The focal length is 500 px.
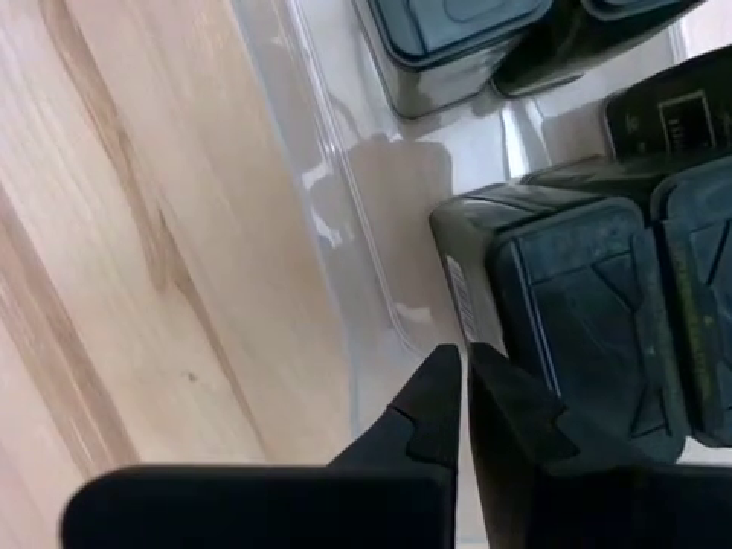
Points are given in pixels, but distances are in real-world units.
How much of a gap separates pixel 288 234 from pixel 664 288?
12.1 cm

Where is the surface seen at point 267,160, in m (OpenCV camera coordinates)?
(-0.033, -0.038, 0.170)

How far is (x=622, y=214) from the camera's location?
8.3cm

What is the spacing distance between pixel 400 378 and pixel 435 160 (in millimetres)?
80

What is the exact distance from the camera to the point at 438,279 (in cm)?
17.4

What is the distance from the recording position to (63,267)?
182 mm

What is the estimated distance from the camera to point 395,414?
7.0 cm

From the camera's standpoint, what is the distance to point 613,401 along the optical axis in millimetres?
89

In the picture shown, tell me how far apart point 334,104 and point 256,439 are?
12.5 cm

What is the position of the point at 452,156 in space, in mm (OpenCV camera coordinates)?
(30, -40, 165)

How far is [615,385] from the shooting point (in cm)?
8.8

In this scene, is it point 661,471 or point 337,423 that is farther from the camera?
point 337,423

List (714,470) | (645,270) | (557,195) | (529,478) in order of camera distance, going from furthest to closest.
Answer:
1. (557,195)
2. (645,270)
3. (529,478)
4. (714,470)

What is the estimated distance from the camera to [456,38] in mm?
81

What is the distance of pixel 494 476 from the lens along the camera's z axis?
77 millimetres

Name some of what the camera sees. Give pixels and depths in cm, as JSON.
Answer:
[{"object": "black box", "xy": [504, 290], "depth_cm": 8.9}, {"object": "black boxy spice", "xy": [580, 327], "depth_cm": 8.7}]

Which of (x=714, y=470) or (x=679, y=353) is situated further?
(x=679, y=353)

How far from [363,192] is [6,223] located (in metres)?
0.12
